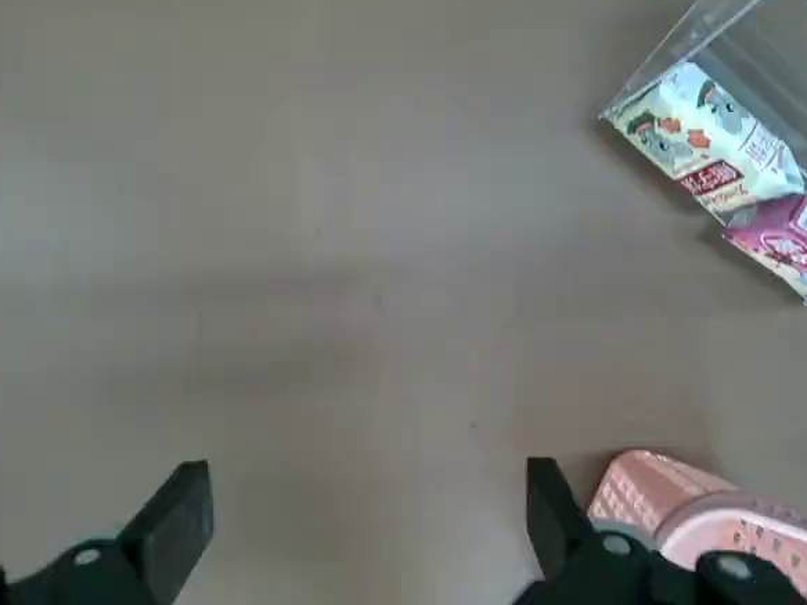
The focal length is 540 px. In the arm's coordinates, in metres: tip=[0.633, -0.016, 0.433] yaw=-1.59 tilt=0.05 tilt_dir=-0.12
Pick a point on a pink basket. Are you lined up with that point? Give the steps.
Pink basket: pixel (692, 511)
Spot straight below the gripper: (395, 298)
Offset right in the picture ~ 0.248 m
Offset up in the picture ~ -0.165 m
Picture right, in the arm's axes = (cos(yaw), sin(yaw)) = (cos(-1.59), sin(-1.59)) = (-0.019, -1.000)
Picture up, in the arm's axes = (-sin(yaw), cos(yaw)) = (1.000, -0.019)
Move = offset right * picture right + offset up * picture up = 0.248 * (-0.019, -1.000) + (-0.165) * (1.000, -0.019) = (-0.170, -0.245) m
Goal = tip + move = (0.633, -0.016) + (-0.170, -0.245) = (0.463, -0.261) m
Length of the move = sqrt((-0.170)**2 + (-0.245)**2) = 0.298 m
Lined up (within 0.02 m)? 0.298 >= 0.02, so no
